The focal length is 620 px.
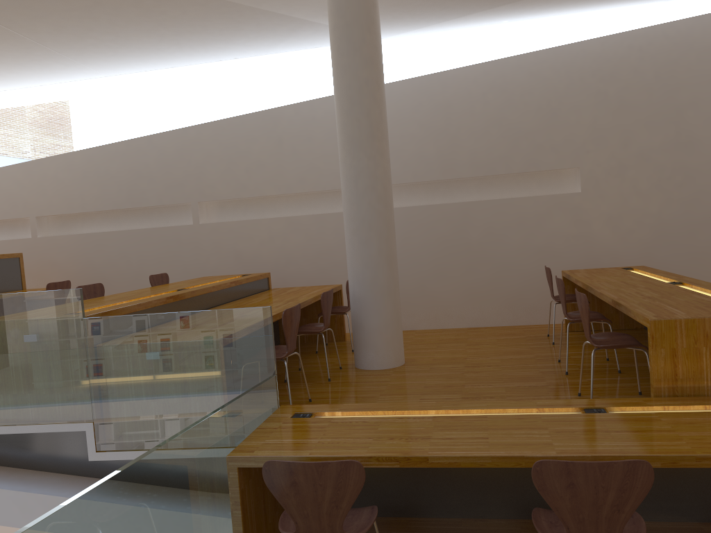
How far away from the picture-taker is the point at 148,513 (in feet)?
7.23

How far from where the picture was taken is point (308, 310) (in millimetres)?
6581

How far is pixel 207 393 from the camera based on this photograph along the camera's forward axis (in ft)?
11.2

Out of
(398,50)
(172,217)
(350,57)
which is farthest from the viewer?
(172,217)

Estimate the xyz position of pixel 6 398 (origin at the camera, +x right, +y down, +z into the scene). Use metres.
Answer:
(-2.02, 0.76, 3.56)

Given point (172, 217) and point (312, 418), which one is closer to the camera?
point (312, 418)

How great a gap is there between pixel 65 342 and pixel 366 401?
190 cm

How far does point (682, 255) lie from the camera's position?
631 centimetres

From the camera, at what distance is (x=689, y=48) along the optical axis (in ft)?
20.3

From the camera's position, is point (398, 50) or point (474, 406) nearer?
point (474, 406)

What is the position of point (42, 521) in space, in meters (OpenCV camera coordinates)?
(-0.88, 0.72, 1.74)

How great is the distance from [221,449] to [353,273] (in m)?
2.55

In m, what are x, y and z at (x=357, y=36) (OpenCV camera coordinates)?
(0.01, -1.84, 4.91)

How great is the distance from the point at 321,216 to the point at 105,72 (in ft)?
10.2

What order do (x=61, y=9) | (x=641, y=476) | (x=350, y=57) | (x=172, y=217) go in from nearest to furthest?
(x=641, y=476), (x=350, y=57), (x=61, y=9), (x=172, y=217)

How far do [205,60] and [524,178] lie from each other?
152 inches

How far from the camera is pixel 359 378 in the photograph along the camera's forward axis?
189 inches

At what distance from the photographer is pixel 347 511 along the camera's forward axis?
88.8 inches

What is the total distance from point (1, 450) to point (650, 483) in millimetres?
3696

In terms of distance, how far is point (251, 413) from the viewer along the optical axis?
3039 millimetres

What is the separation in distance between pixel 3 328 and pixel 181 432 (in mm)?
1744

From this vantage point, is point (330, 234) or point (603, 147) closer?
point (603, 147)

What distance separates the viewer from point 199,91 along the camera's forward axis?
7326mm
